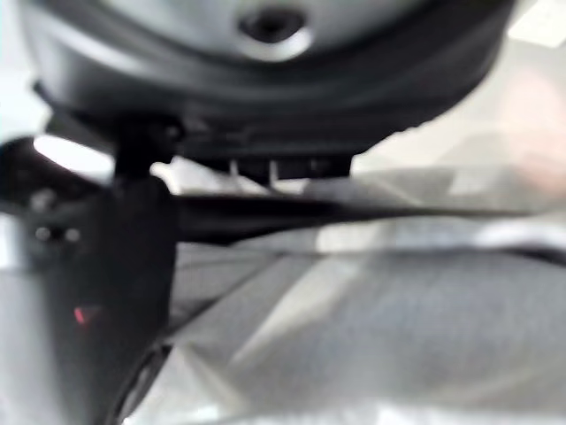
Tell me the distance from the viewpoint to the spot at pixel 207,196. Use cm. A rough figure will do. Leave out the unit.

10

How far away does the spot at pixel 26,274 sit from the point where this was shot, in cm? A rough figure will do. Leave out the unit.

5

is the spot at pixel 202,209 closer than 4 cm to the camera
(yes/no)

no

